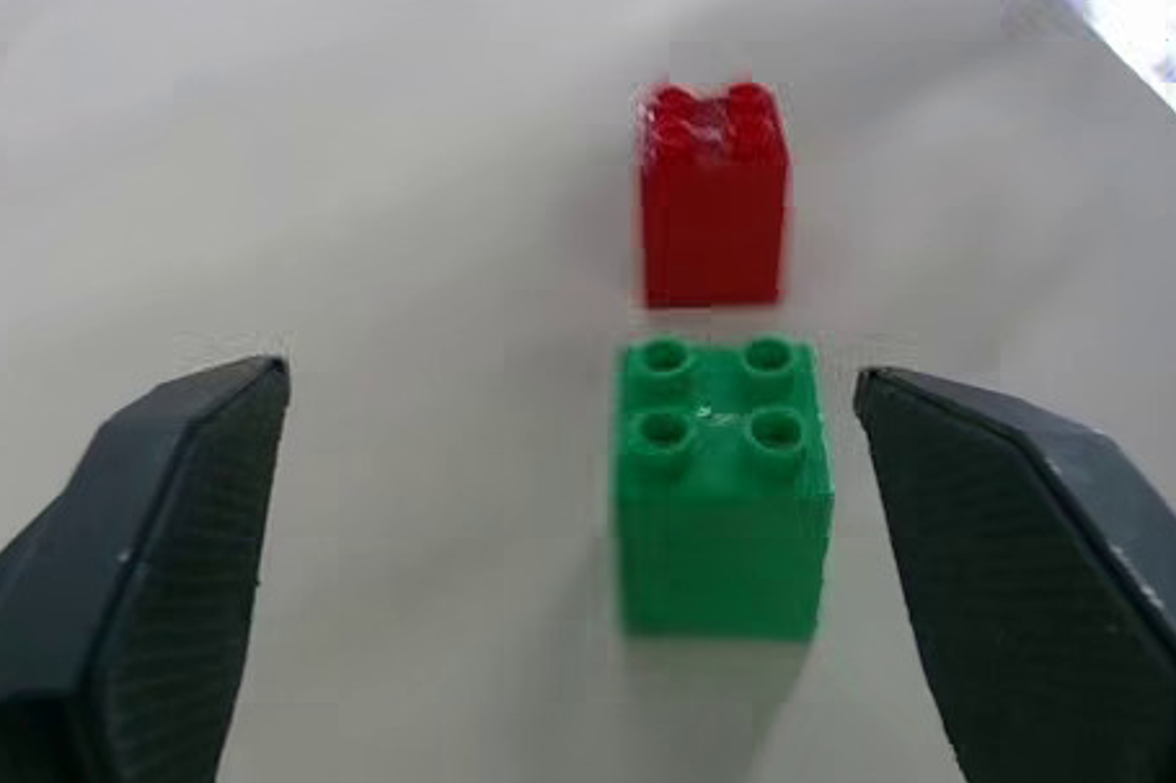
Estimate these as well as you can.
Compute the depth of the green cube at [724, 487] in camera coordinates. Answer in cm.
15.2 centimeters
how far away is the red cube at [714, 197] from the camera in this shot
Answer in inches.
8.9 inches
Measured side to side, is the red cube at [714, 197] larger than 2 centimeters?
yep
